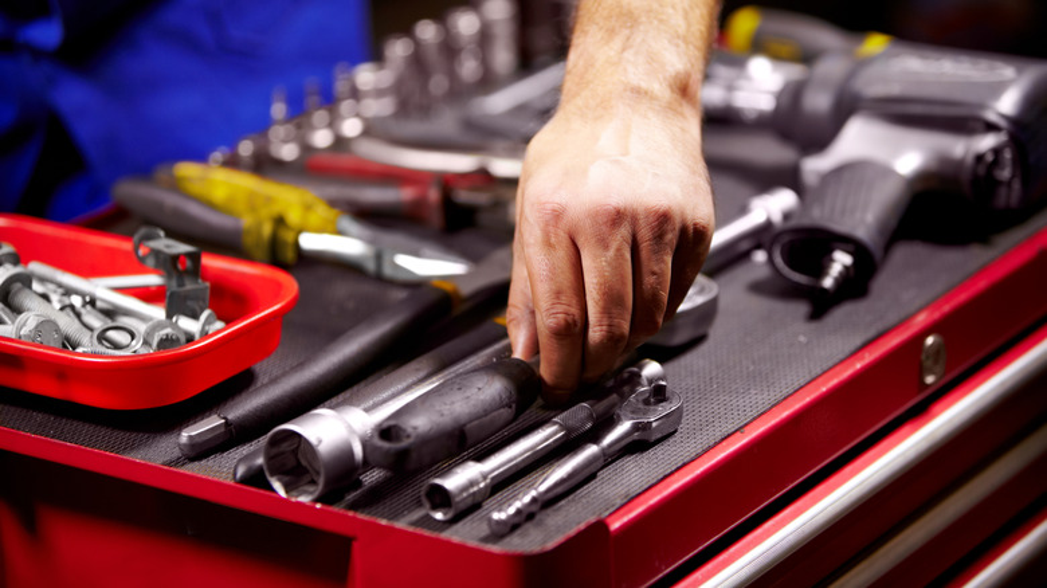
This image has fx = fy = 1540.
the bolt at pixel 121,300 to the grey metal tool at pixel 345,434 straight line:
17.6 centimeters
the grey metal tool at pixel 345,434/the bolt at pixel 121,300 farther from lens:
the bolt
